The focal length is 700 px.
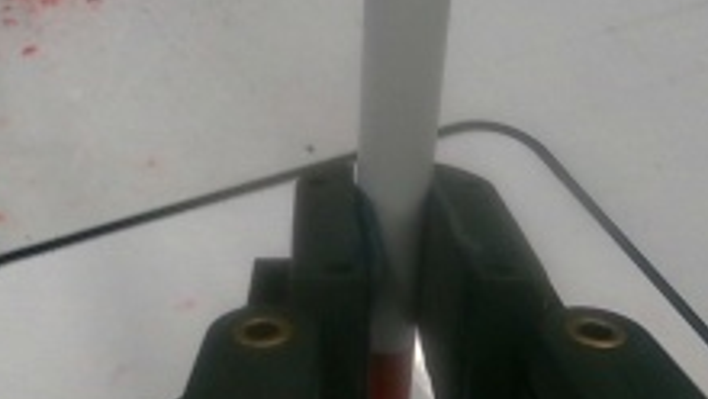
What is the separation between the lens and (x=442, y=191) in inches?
3.70

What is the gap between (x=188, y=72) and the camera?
216mm

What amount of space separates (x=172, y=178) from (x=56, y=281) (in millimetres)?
42

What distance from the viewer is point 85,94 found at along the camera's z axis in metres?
0.205

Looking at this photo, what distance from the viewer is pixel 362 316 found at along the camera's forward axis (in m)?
0.077

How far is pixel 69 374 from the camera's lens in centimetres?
14.3

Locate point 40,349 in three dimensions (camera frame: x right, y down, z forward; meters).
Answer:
(-0.067, 0.032, 0.147)

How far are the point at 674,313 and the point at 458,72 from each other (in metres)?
0.099

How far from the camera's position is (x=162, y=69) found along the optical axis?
0.215m

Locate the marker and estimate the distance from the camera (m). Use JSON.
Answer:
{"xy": [413, 14], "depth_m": 0.085}

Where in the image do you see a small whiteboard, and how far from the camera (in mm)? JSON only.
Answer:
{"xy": [133, 220], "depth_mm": 171}

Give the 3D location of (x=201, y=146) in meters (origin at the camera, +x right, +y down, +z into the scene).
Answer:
(-0.043, -0.015, 0.195)

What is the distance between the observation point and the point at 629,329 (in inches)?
2.85

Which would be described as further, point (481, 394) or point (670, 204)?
point (670, 204)

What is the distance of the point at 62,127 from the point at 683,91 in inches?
7.57

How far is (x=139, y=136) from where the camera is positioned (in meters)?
0.195

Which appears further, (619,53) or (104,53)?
(619,53)

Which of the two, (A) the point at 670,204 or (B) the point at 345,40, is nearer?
(A) the point at 670,204
